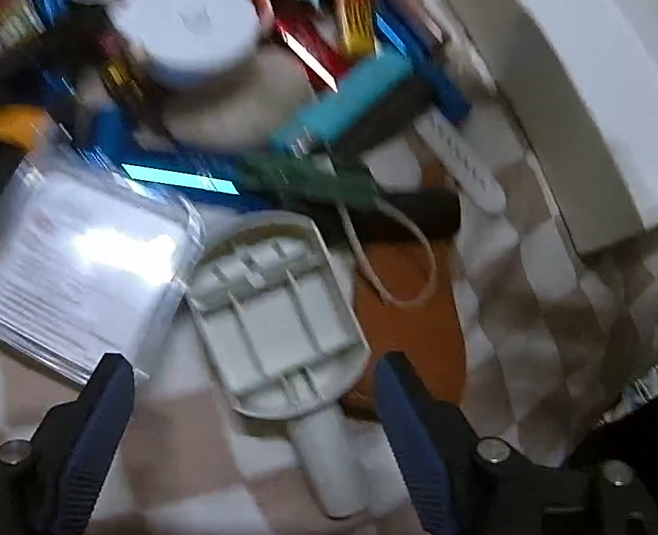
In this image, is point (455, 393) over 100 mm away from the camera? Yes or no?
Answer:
yes
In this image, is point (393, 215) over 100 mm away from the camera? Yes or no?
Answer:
yes
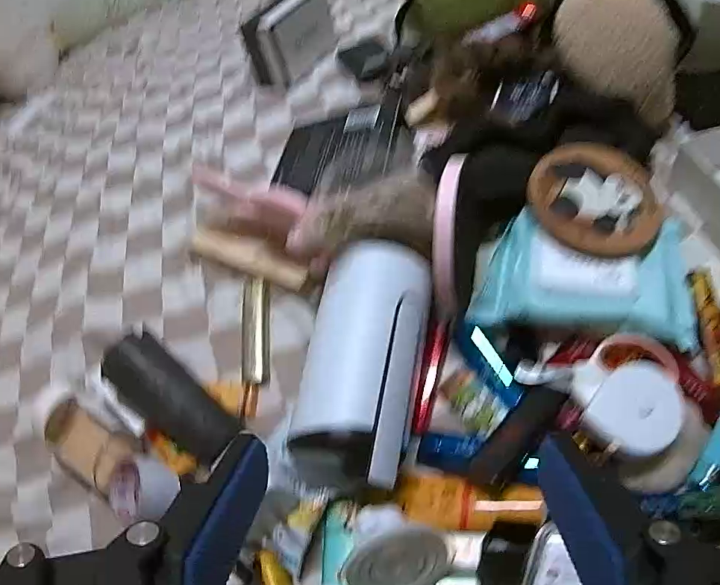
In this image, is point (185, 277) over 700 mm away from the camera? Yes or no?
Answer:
no
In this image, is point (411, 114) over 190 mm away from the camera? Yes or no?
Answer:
yes
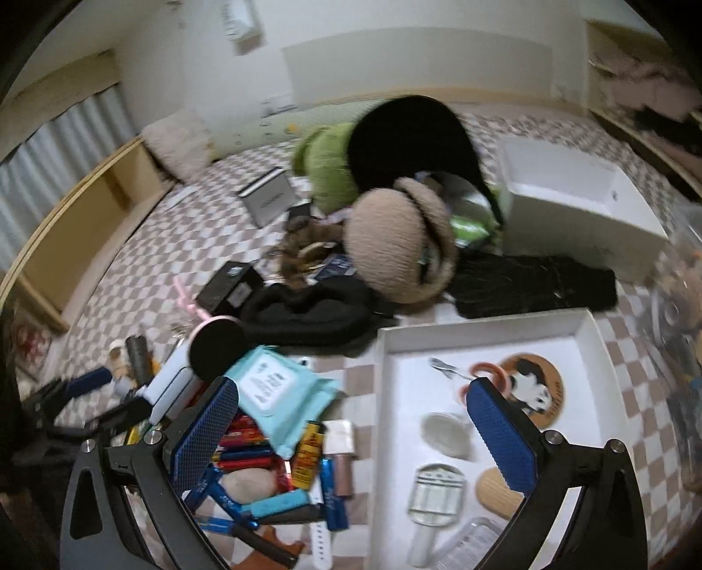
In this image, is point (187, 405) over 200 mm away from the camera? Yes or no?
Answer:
yes
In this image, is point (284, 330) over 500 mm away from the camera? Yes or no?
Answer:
no
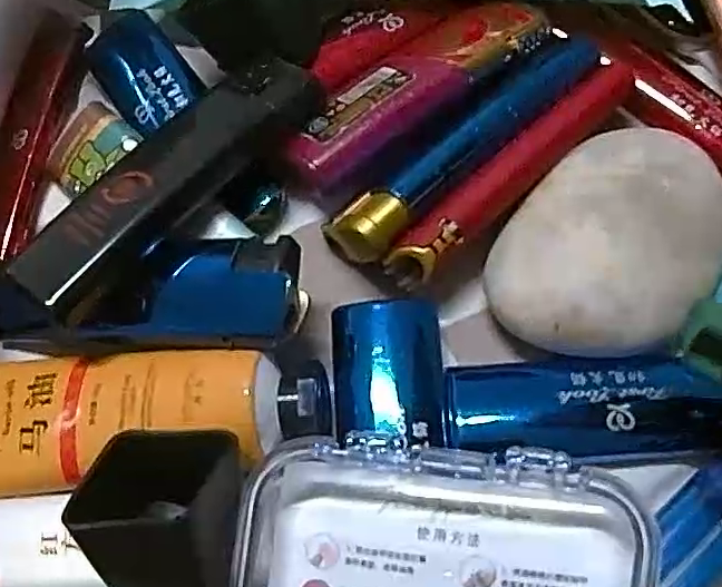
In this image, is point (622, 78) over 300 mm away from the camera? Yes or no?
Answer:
no
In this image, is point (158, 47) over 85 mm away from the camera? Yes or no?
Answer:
yes
